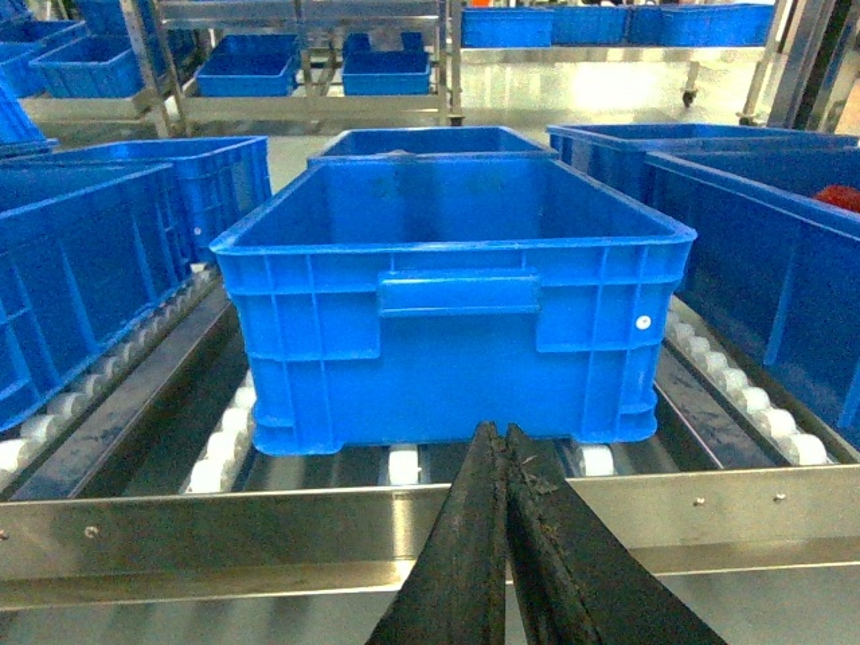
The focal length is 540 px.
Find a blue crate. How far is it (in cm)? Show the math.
Location: (419, 298)
Opposite edges: (238, 310), (670, 292)
Size in the image = sqrt((670 - 238)**2 + (310 - 292)**2) = 432 px
True size ~ 29.3 cm
Depth = focal length * true size / size in the image = 540 * 29.3 / 432 = 36.6 cm
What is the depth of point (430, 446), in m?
0.416
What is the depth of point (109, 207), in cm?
59.6
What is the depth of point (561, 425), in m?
0.412
